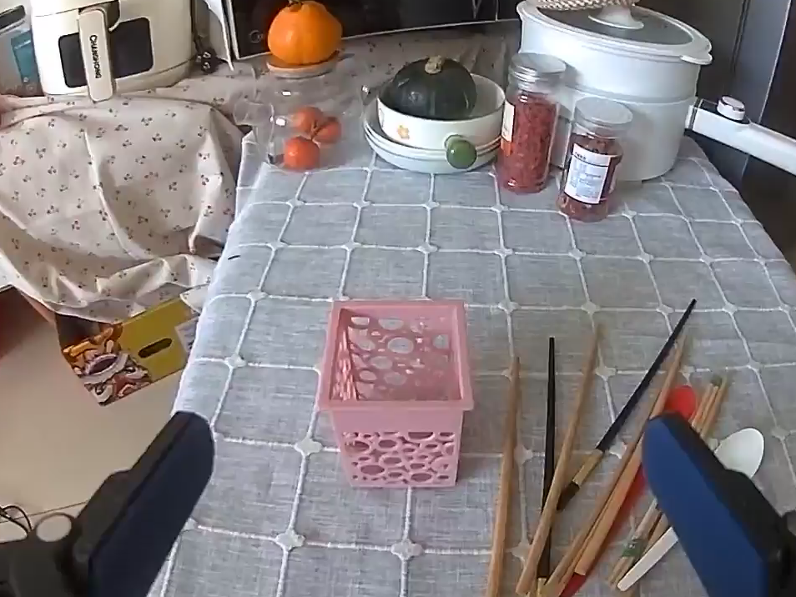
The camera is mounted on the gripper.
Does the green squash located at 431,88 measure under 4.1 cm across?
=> no
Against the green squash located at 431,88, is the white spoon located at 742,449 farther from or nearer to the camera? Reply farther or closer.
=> closer
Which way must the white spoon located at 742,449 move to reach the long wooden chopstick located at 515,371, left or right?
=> left
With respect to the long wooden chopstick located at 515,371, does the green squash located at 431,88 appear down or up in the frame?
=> up
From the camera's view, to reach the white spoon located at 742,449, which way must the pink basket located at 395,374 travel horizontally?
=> right
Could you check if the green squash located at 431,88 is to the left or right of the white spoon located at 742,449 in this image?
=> left
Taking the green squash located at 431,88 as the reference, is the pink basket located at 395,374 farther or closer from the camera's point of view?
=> closer
